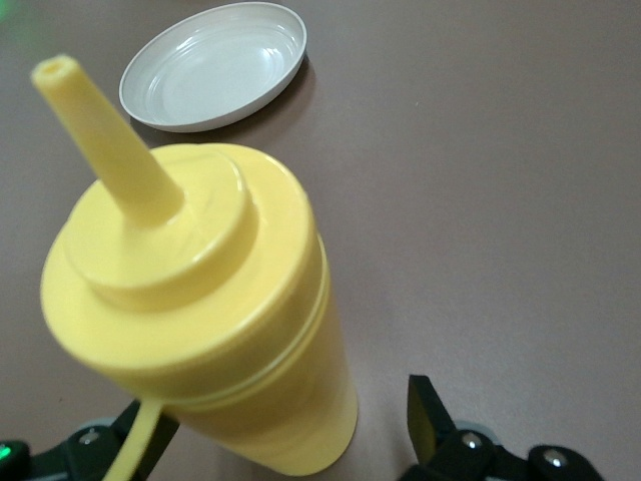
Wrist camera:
L/R of the cream-white plate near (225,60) w.r.t. gripper ... left
forward distance from the jaw tips along the approach axis to the cream-white plate (cm) ... 28
